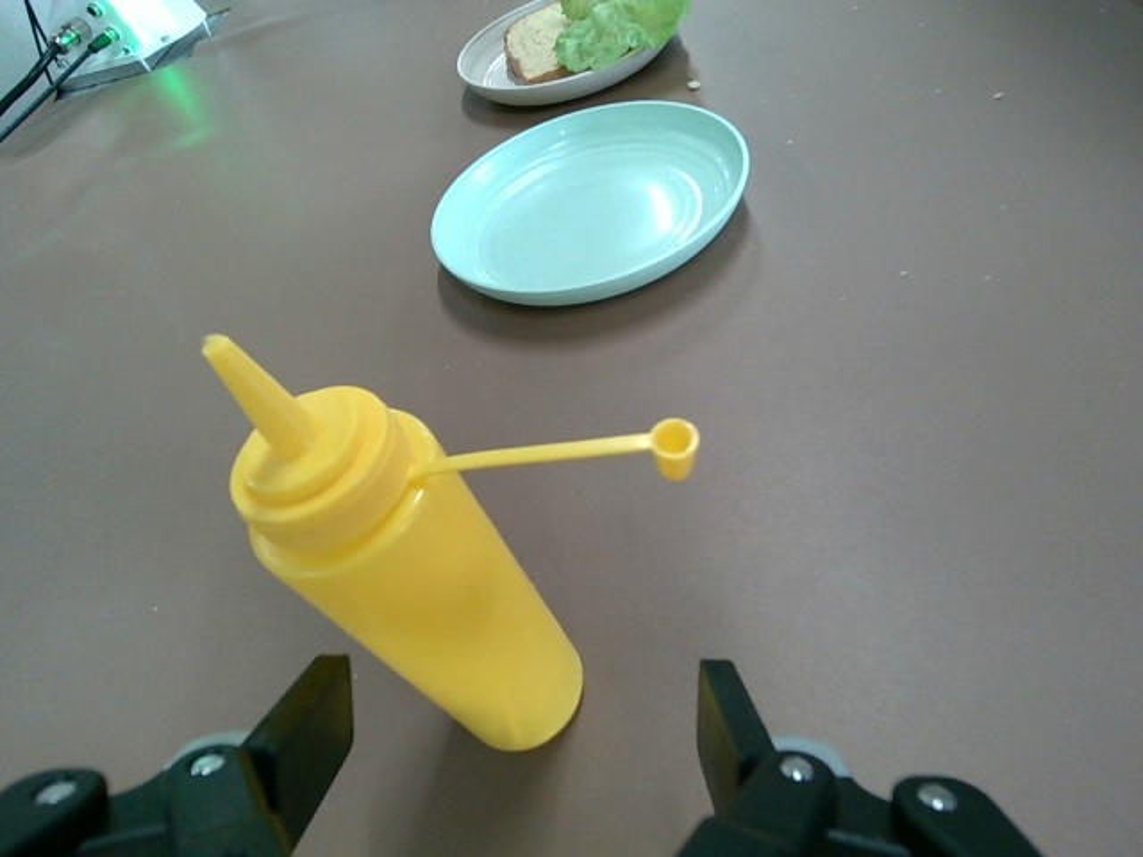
Turn the picture upside down. Is the lettuce leaf near [604, 31] now to the right or left of the yellow squeeze bottle near [399, 554]? Left
If the yellow squeeze bottle near [399, 554] were knocked straight sideways toward the closer of the photo's left and right edges, which edge would it head for, right or left? Left
If you index the photo as a matrix with rows counted from the top, does the bread slice near [529, 40] sit in a later row than the yellow squeeze bottle near [399, 554]? No
